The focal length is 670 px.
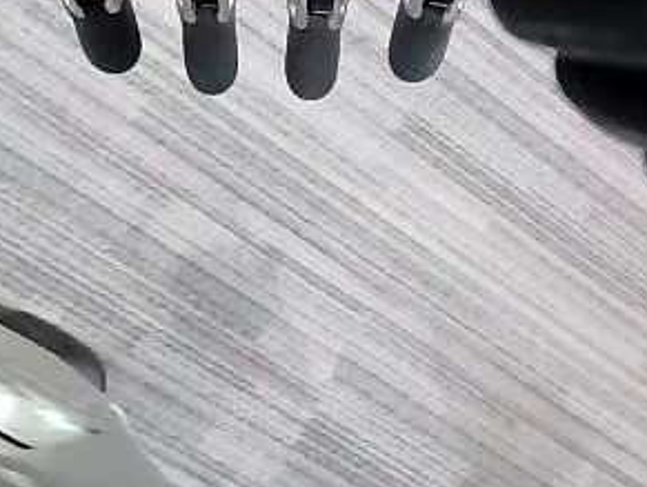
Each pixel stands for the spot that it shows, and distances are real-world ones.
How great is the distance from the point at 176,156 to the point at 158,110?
0.043 meters

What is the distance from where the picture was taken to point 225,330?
0.599 m

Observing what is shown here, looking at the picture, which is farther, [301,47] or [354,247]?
[354,247]

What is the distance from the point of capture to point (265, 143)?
24.24 inches

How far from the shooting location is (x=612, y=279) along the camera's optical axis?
2.406ft

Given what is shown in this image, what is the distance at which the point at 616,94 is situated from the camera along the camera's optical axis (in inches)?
3.13

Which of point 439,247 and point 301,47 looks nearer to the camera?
point 301,47

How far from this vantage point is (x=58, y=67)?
55.8 cm

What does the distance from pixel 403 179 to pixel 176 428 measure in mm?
311

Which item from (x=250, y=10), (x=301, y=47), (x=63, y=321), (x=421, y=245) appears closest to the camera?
(x=301, y=47)

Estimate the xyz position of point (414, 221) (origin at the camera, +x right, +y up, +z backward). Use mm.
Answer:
(89, 22, -661)

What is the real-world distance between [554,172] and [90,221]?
0.462m

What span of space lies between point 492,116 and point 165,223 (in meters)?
0.341

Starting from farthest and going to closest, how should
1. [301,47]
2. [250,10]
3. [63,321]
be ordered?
[250,10], [63,321], [301,47]

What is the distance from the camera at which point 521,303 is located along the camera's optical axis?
27.47 inches

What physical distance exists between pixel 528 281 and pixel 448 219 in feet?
0.359

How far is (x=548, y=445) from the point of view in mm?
707

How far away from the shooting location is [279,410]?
0.614 metres

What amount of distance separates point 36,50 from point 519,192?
0.472 metres

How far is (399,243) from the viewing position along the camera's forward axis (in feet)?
2.150

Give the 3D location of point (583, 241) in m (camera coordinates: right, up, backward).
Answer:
(0.271, 0.002, -0.722)

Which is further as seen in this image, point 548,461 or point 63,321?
point 548,461

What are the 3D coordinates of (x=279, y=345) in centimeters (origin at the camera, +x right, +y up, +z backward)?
(-4.0, -9.3, -61.5)
